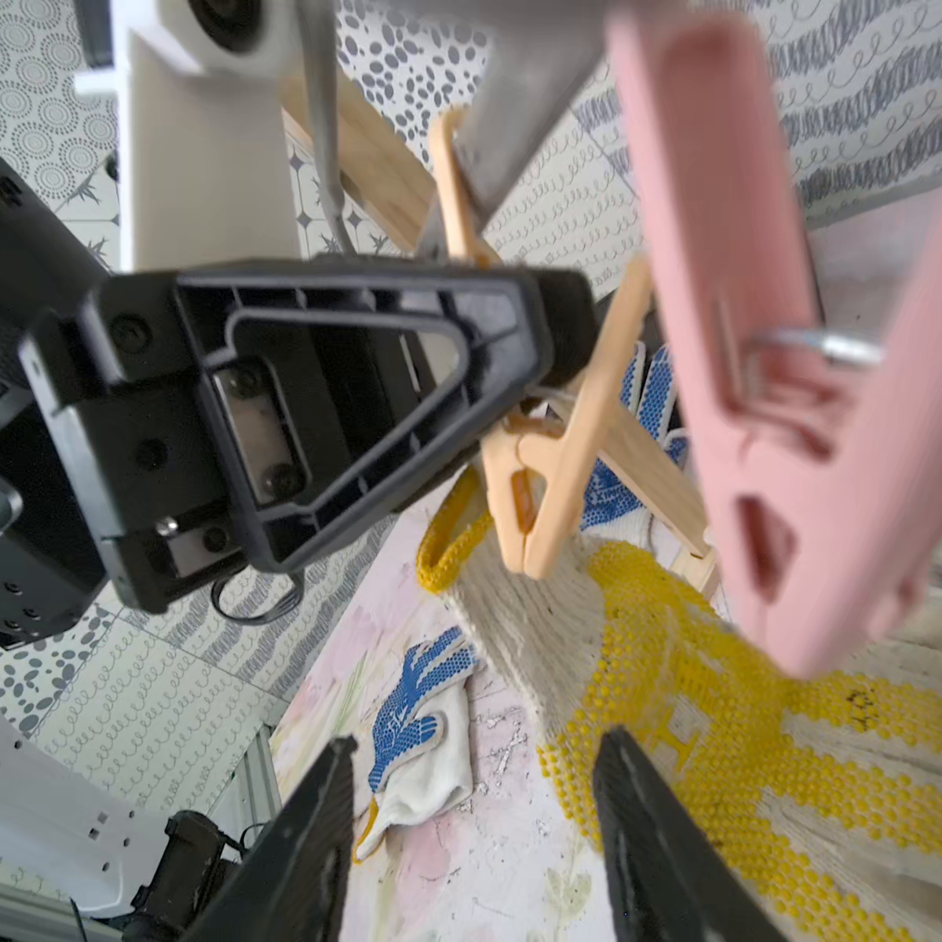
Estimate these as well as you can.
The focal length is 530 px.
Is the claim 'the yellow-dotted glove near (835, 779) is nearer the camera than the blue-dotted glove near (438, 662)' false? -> no
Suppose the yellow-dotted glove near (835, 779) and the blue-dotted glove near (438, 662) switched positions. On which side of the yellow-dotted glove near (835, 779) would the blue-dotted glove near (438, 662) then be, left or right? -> right
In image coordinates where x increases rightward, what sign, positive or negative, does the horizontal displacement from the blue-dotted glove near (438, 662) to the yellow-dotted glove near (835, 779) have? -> positive
